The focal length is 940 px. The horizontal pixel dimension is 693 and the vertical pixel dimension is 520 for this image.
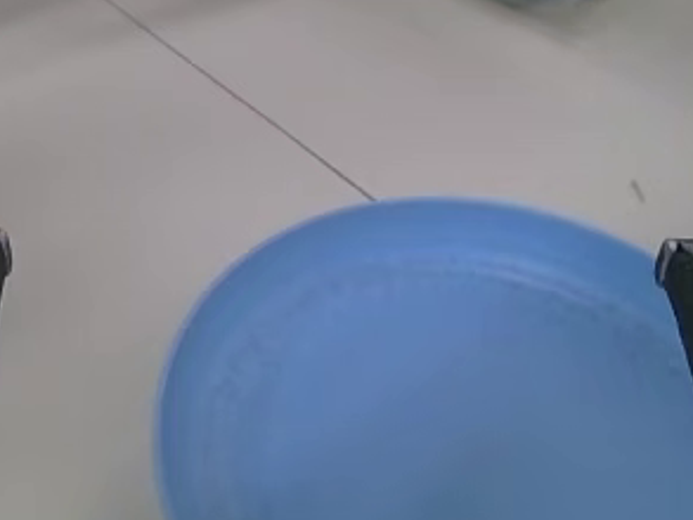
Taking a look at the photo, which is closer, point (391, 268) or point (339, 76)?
point (391, 268)

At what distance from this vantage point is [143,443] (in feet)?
0.92

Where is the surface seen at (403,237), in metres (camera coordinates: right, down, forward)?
(0.019, -0.008, 0.335)

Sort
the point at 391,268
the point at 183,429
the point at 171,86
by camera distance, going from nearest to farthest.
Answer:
the point at 183,429 → the point at 391,268 → the point at 171,86

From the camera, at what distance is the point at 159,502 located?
26.9cm

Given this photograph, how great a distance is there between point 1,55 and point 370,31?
0.18 metres

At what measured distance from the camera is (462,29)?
48.5 cm

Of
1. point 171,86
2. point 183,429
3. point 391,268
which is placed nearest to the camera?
point 183,429

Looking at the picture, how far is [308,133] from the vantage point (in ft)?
1.33

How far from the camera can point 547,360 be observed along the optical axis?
0.32 meters

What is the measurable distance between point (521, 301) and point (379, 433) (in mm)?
76

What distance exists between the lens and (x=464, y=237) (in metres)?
0.34

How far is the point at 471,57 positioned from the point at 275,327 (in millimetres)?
215

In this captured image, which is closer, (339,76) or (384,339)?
(384,339)

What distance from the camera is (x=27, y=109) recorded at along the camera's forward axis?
0.40 meters

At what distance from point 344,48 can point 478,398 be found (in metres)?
0.22

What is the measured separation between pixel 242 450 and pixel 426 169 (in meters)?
0.17

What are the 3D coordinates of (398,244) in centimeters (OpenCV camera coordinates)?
(1.7, -0.6, 33.4)

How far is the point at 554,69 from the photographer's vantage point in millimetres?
468

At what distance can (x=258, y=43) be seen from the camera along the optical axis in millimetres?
453

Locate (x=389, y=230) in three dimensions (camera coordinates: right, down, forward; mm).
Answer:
(14, -11, 334)

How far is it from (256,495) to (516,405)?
90 millimetres
